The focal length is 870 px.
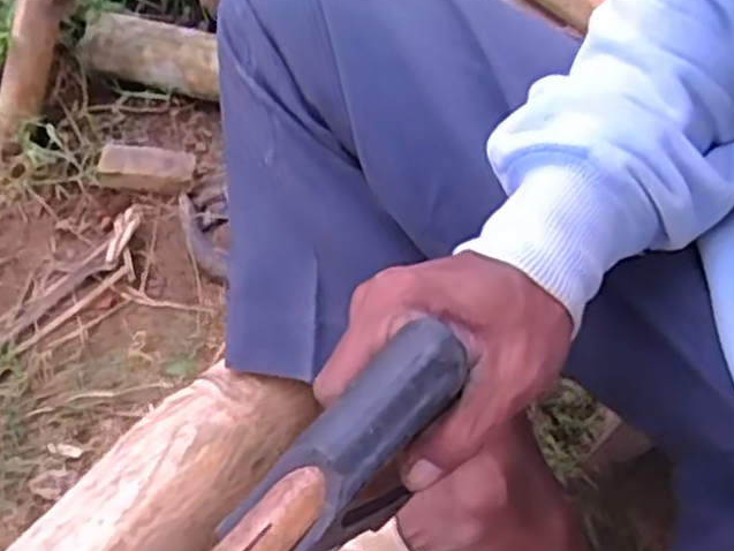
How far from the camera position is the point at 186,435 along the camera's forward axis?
567mm

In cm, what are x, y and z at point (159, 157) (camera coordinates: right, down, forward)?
(-19.7, -11.2, 81.6)

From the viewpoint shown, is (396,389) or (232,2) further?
(232,2)

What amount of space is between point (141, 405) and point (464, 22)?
0.429 meters

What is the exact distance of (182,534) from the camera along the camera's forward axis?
54.5 cm

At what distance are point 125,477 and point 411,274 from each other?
29.4cm

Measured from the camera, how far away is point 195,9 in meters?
0.911

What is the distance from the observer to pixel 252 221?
0.545 meters

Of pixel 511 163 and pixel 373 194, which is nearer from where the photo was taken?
pixel 511 163

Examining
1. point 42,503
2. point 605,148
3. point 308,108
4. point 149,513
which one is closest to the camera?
point 605,148

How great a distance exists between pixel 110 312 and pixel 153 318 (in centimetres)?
3.9

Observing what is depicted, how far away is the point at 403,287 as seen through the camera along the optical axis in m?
0.339

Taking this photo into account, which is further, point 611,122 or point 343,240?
point 343,240

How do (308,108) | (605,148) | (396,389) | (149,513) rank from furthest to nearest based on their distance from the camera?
1. (149,513)
2. (308,108)
3. (605,148)
4. (396,389)

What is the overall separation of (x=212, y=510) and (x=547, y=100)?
33.4cm

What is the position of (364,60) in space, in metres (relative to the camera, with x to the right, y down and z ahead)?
(-0.001, -0.117, 0.468)

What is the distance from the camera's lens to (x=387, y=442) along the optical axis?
322mm

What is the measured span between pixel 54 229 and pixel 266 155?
1.216 ft

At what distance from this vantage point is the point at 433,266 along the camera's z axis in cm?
34.7

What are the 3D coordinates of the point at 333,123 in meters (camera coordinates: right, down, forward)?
(-0.019, -0.085, 0.482)

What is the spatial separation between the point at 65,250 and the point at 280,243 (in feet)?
1.094

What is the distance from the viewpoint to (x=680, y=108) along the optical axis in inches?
14.99

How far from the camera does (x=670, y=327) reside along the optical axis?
436mm
